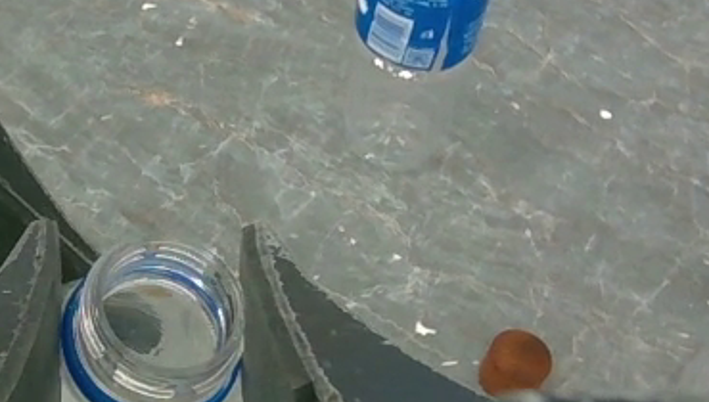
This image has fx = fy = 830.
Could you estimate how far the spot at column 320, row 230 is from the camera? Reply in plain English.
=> 50.1 cm.
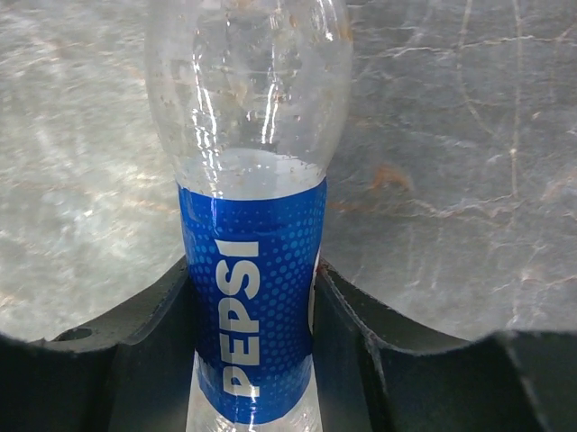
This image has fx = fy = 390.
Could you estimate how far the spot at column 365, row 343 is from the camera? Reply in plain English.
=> 6.9 cm.
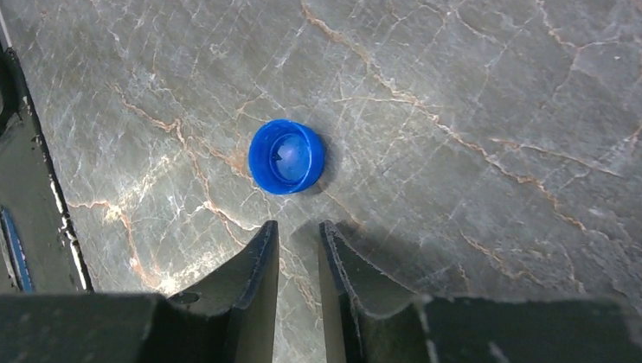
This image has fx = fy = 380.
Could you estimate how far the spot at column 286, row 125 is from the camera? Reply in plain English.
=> 15.2 cm.
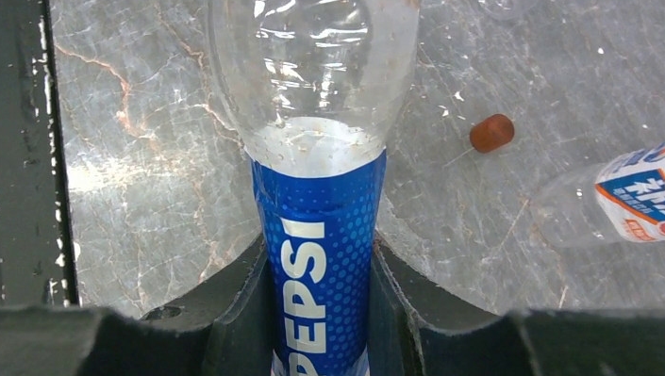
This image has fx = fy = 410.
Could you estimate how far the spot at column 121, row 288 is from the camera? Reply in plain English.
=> 29.3 cm.
